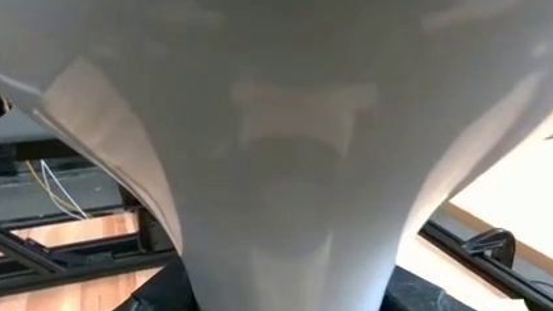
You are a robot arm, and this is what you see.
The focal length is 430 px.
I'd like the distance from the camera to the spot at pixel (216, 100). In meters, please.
Around 0.049 m.
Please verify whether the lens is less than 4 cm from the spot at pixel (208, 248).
No.
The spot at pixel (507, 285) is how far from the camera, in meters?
Around 0.500 m.
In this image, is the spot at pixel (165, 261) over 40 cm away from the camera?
Yes.
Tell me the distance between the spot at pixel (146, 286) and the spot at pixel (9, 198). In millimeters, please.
Around 3050 mm.
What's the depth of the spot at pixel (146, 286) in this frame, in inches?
Around 2.9 in.
